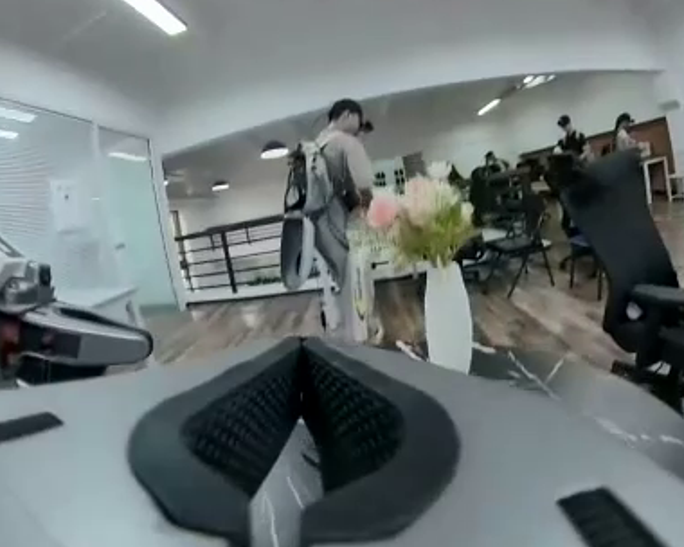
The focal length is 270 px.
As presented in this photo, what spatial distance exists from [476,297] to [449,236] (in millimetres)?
2243

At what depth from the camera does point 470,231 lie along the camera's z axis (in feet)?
1.235

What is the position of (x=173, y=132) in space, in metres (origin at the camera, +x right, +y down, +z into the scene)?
(-2.248, -1.813, 2.843)

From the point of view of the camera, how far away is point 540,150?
3.923 metres

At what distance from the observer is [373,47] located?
8.066 feet

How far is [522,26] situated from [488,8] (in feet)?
1.693

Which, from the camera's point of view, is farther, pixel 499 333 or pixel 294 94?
pixel 294 94

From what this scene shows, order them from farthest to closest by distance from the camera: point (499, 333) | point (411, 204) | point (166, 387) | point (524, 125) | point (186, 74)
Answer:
point (524, 125) > point (186, 74) > point (499, 333) > point (411, 204) > point (166, 387)

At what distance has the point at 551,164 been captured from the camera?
79.90 inches

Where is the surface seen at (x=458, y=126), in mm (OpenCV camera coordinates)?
(1969, -2283, 3862)

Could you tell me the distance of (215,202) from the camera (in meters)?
4.114

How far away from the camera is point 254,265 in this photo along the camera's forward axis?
3.728 meters

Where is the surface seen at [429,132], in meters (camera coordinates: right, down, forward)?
(1.470, -2.199, 3.906)

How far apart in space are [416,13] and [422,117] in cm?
168.5

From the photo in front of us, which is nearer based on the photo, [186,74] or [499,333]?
[499,333]

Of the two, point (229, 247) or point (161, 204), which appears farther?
point (229, 247)

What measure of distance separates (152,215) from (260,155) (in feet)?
6.305

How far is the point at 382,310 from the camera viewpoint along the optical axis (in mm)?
2562

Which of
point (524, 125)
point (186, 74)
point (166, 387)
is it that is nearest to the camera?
point (166, 387)

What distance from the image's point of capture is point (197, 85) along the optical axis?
2.618 m

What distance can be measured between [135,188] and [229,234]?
142.0 cm

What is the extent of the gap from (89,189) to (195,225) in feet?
6.969

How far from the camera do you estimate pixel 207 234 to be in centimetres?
347.0
